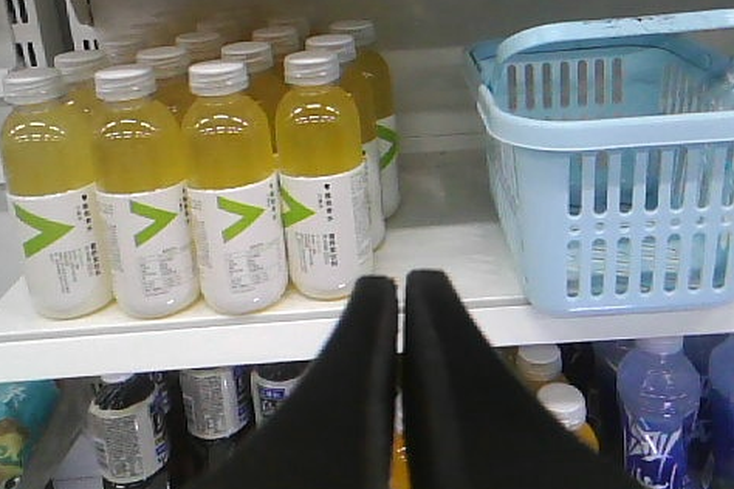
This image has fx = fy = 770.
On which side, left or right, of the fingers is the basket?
right
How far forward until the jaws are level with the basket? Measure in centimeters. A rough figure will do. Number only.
34
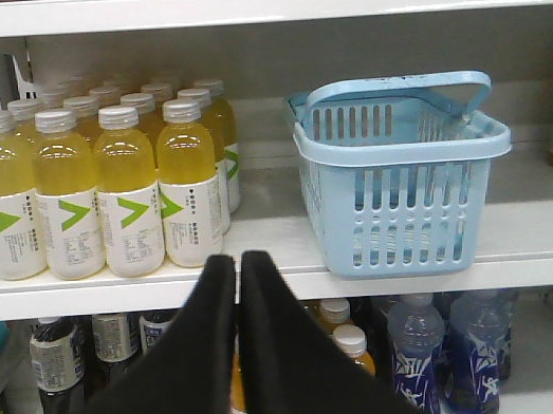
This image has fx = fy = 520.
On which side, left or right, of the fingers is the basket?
right
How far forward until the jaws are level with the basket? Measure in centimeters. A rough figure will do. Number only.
35
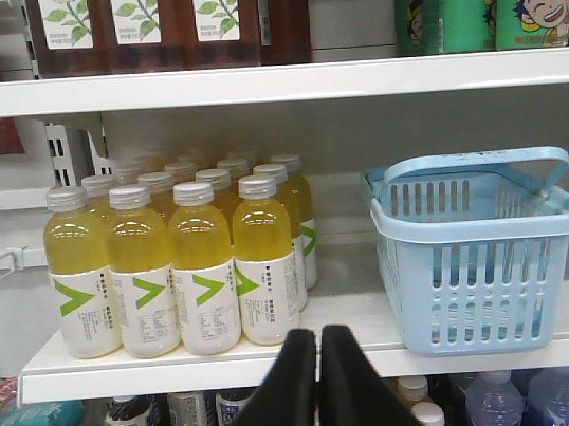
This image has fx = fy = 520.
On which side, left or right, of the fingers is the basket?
right
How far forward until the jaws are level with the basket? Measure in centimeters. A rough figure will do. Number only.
34
